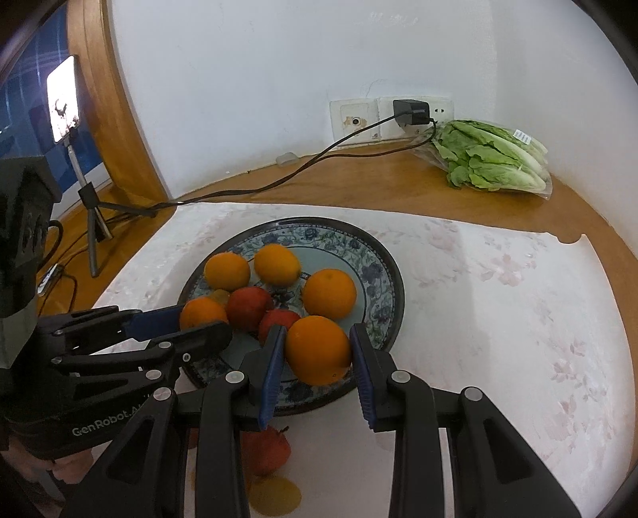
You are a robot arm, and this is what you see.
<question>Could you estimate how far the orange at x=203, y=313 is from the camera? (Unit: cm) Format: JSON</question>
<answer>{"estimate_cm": 14.4}</answer>
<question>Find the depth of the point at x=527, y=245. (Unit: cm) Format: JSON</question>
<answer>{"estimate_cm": 18.6}</answer>
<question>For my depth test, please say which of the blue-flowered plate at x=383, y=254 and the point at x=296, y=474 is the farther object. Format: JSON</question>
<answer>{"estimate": "blue-flowered plate at x=383, y=254"}</answer>
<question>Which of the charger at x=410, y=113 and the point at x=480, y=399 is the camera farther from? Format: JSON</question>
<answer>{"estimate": "charger at x=410, y=113"}</answer>
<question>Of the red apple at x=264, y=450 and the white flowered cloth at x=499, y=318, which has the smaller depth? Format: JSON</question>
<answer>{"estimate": "red apple"}</answer>
